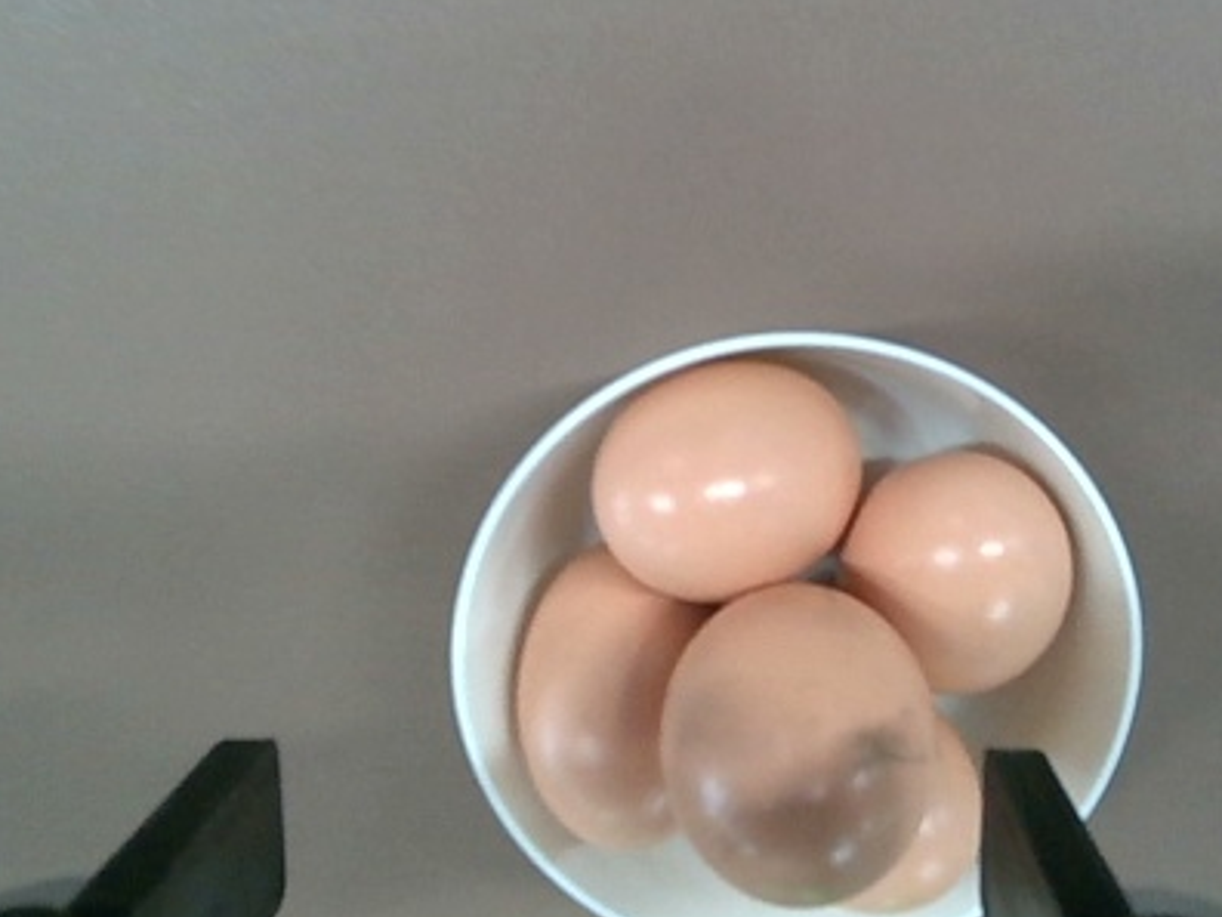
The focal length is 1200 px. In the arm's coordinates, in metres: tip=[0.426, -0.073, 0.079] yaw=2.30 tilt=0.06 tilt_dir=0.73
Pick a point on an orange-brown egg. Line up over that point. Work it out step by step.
Orange-brown egg: at (797, 702)
Spot straight below the gripper: (654, 647)
Error right in the image ≈ 0.023 m
Error up in the image ≈ 0.003 m
Image right, in the arm's axes = (cos(yaw), sin(yaw)) = (cos(2.30), sin(2.30)) = (-0.666, 0.746)
Image up, in the arm's axes = (-sin(yaw), cos(yaw)) = (-0.746, -0.666)
Move = error right × image right + error up × image up = 0.023 × (-0.666, 0.746) + 0.003 × (-0.746, -0.666) = (-0.018, 0.015) m
New position = tip + move = (0.426, -0.073) + (-0.018, 0.015) = (0.408, -0.058) m
Distance to move = √((-0.018)² + 0.015²) = 0.023 m
Lined up before the move (within 0.02 m)? 0.023 ≥ 0.02, so no
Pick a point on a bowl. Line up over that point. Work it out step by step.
Bowl: at (914, 402)
Spot straight below the gripper: (654, 647)
Error right in the image ≈ 0.050 m
Error up in the image ≈ 0.035 m
Image right, in the arm's axes = (cos(yaw), sin(yaw)) = (cos(2.30), sin(2.30)) = (-0.666, 0.746)
Image up, in the arm's axes = (-sin(yaw), cos(yaw)) = (-0.746, -0.666)
Move = error right × image right + error up × image up = 0.050 × (-0.666, 0.746) + 0.035 × (-0.746, -0.666) = (-0.059, 0.014) m
New position = tip + move = (0.426, -0.073) + (-0.059, 0.014) = (0.367, -0.059) m
Distance to move = √((-0.059)² + 0.014²) = 0.061 m
Lined up before the move (within 0.02 m)? 0.061 ≥ 0.02, so no
